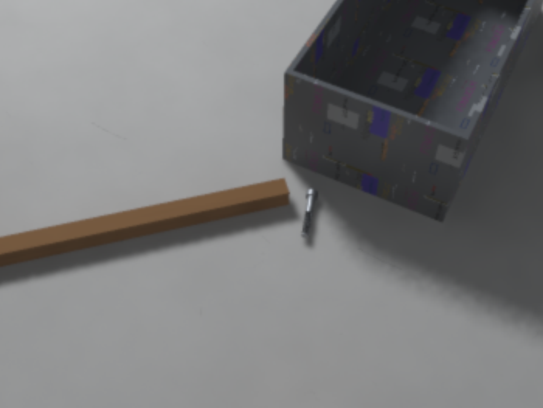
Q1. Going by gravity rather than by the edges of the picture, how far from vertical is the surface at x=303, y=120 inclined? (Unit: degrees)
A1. 0

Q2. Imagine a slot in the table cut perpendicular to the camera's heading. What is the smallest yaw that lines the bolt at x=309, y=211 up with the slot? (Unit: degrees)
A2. 81

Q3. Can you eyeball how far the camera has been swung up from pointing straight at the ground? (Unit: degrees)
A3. 37

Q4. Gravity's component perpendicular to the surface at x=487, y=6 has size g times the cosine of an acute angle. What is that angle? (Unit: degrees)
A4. 0

